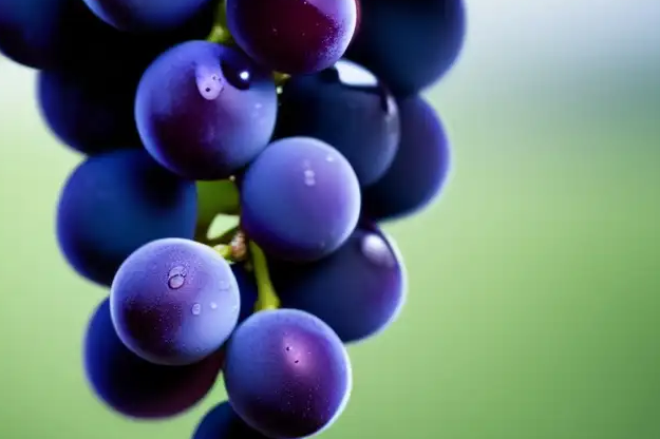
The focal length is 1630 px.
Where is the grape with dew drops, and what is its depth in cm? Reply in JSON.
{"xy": [140, 375], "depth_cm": 17.9}
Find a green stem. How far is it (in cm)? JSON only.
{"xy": [263, 280], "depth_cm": 17.5}
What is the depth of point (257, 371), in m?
0.166
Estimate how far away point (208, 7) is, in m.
0.177
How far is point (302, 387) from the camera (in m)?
0.164
